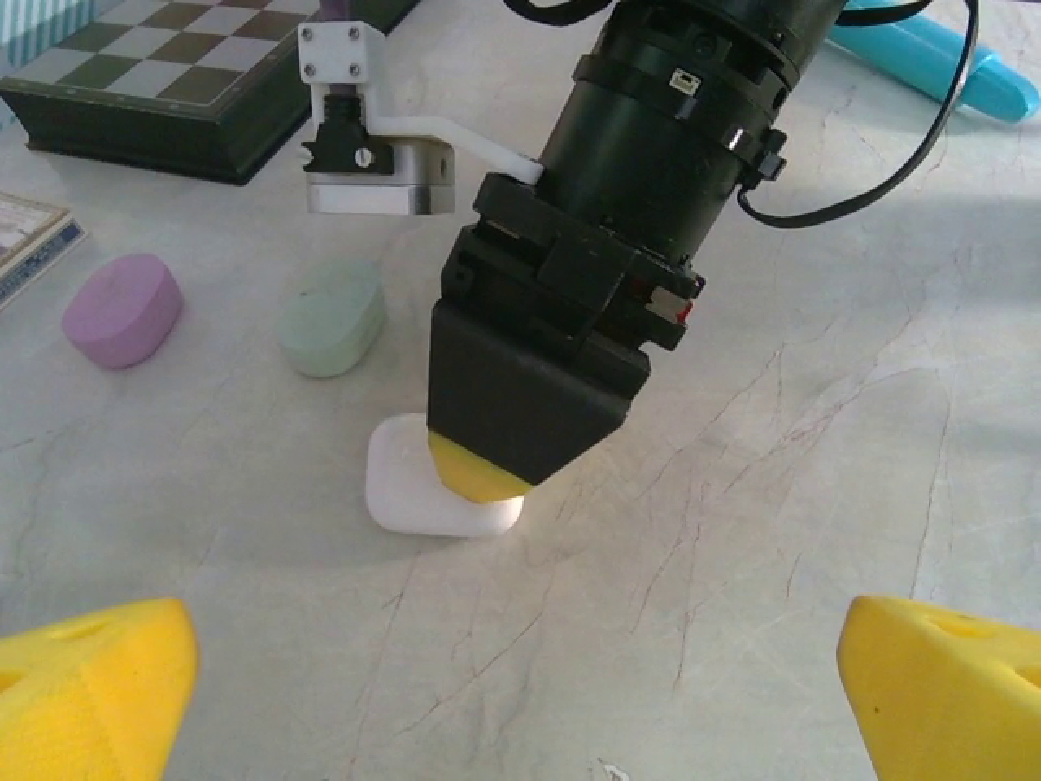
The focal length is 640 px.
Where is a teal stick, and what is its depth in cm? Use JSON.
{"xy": [927, 49], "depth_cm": 38.3}
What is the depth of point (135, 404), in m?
0.292
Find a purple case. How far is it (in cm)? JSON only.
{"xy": [122, 309], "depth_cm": 29.5}
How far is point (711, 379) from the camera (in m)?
0.277
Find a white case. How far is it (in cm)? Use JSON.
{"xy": [407, 497], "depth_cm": 23.3}
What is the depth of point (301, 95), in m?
0.425
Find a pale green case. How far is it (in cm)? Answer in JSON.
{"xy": [331, 321], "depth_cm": 27.9}
